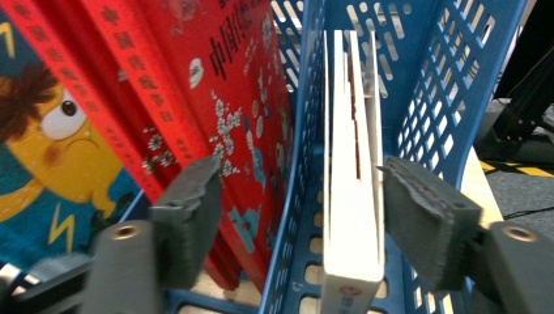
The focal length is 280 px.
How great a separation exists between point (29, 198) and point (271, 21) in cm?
18.8

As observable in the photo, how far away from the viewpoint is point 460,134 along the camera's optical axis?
0.462ft

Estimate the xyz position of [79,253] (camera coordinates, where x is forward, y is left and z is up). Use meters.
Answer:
(0.159, 0.111, -0.054)

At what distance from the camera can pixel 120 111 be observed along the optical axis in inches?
3.86

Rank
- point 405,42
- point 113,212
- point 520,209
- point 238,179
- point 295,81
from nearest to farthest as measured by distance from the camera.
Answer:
1. point 238,179
2. point 113,212
3. point 405,42
4. point 295,81
5. point 520,209

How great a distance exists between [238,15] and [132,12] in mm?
84

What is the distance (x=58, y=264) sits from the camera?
149 millimetres

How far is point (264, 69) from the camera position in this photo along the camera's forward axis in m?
0.189

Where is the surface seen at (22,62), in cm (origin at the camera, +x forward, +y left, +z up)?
(13.5, 12.1, 4.6)

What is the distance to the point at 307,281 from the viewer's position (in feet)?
0.665

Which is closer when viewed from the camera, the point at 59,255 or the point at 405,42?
the point at 59,255

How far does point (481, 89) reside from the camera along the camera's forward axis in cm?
12.6

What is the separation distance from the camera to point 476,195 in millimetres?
252

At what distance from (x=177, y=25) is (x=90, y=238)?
0.471ft

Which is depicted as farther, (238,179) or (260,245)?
(260,245)

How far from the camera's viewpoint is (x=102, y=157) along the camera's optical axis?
0.172 metres

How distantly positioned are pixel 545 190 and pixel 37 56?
136.0 cm

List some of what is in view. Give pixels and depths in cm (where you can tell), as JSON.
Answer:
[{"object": "white book", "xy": [350, 196]}, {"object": "red books", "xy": [216, 98], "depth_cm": 11.0}, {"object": "blue divider", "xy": [297, 196]}]
